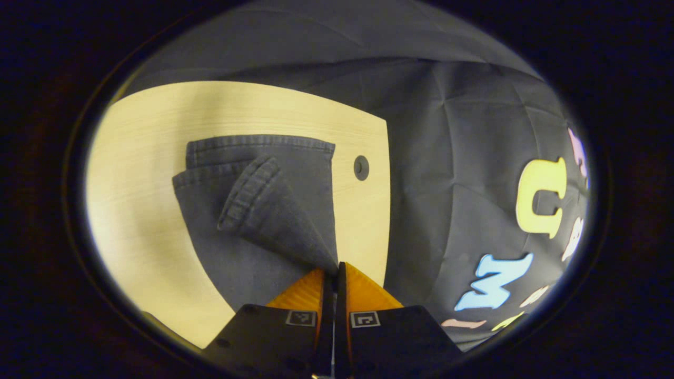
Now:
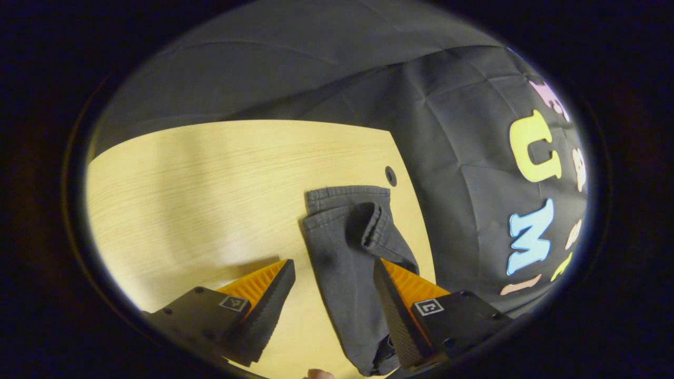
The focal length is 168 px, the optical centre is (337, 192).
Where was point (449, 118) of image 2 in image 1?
[463, 129]
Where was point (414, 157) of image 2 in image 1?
[407, 158]
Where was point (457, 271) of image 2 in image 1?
[409, 289]
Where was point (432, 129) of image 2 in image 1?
[439, 134]
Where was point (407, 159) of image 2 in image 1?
[396, 157]
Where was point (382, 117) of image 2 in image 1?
[388, 106]
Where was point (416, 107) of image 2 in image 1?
[431, 106]
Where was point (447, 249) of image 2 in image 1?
[404, 265]
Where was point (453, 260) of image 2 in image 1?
[406, 278]
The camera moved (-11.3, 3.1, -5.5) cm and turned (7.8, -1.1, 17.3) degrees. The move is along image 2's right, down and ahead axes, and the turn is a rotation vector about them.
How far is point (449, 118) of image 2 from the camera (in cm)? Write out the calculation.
In image 1: (463, 129)
Lens distortion: too large to triangulate
Estimated depth ≈ 63.3 cm
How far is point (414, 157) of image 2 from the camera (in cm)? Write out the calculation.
In image 1: (407, 158)
Lens distortion: too large to triangulate
Estimated depth ≈ 77.6 cm
